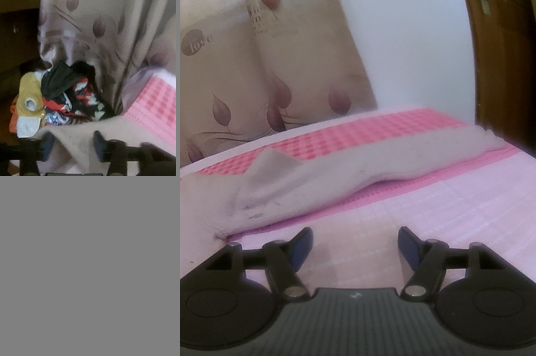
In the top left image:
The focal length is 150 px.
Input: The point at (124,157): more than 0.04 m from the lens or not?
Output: yes
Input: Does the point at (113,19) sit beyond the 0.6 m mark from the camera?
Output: no
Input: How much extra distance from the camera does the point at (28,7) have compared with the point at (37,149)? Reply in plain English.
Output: It's 0.385 m deeper.
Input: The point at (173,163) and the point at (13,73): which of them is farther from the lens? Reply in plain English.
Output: I'd go with the point at (13,73).
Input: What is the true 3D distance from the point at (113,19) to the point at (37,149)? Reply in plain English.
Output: ~0.434 m
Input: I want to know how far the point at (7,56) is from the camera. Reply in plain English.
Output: Roughly 0.576 m from the viewpoint.
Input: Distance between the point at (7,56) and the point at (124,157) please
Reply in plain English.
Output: approx 0.653 m
